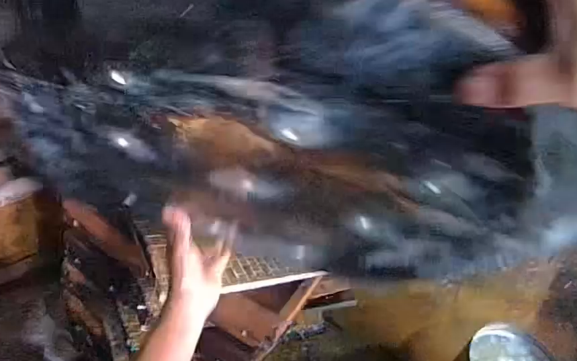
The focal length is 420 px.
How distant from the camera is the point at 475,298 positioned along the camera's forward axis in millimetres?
1480

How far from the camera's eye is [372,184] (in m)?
0.322

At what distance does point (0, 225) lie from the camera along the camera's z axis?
145.0cm

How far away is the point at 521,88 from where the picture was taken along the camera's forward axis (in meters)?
0.167

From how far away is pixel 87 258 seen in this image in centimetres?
89.4

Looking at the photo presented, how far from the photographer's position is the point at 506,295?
1.428m

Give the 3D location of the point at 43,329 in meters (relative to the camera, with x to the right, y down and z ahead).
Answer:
(-1.058, 0.691, 1.529)

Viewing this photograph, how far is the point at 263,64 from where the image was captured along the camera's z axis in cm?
21.3

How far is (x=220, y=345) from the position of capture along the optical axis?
2.485 ft

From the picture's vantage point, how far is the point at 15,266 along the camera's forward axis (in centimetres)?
160.7
